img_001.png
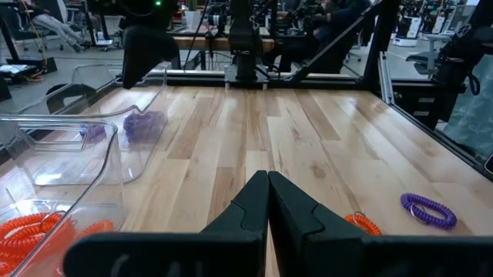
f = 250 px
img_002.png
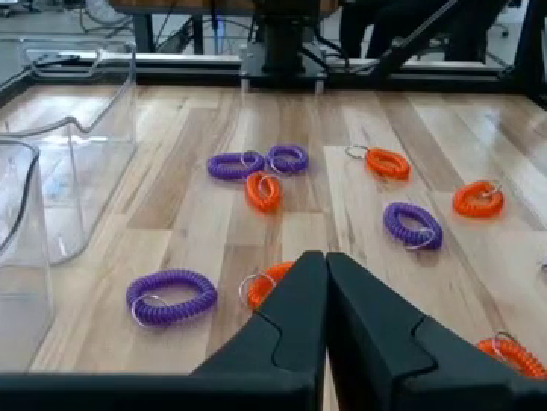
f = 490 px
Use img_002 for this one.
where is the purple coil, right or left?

Left.

